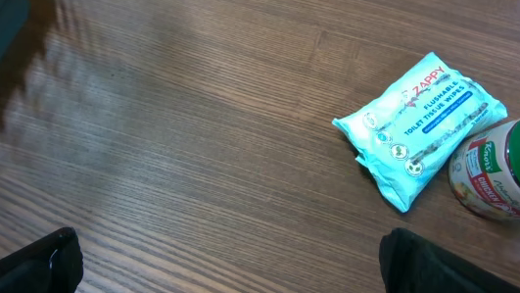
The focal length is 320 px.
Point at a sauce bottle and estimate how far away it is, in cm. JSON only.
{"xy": [499, 162], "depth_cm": 20.5}
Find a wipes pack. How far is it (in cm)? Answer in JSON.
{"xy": [405, 131], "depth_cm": 24.3}
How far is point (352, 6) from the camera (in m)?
0.312
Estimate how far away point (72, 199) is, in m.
0.252
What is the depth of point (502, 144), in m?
0.206
